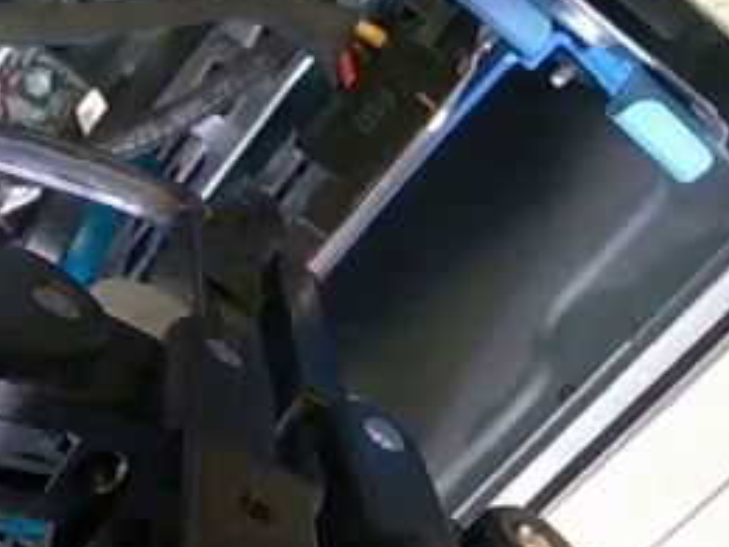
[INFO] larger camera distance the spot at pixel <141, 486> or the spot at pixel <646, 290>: spot at pixel <646, 290>
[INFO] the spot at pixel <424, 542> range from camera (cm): 10
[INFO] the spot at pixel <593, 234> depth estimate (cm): 23
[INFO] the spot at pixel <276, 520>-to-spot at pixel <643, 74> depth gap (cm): 9
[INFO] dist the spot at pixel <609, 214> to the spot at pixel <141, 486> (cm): 15
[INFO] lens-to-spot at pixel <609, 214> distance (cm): 23
